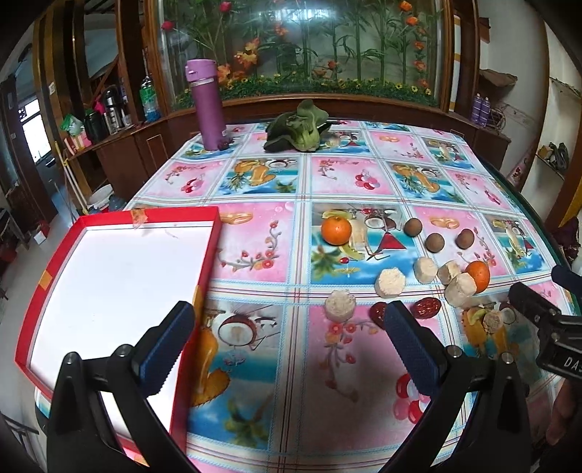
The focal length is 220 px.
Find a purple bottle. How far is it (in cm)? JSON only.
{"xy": [200, 71], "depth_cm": 32.4}
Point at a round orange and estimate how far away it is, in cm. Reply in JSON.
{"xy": [336, 229], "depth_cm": 21.8}
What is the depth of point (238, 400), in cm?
12.8
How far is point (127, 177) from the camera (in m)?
1.199
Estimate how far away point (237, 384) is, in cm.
13.7
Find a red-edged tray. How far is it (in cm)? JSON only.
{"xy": [120, 270], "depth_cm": 20.5}
